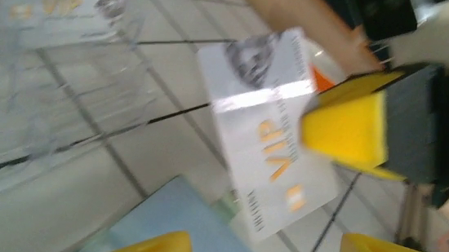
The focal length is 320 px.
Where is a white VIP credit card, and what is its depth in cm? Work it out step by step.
Pixel: (260, 82)
Opposite edges: (248, 39), (294, 221)
Span in the image = sqrt((294 - 248)**2 + (221 - 39)**2) = 188 px
Physical span ~ 8.5 cm
Distance from the camera = focal length * physical span / span in the image = 320 * 8.5 / 188 = 14.5 cm
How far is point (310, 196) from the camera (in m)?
0.156
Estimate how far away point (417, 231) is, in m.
0.536
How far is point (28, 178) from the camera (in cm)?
20.3
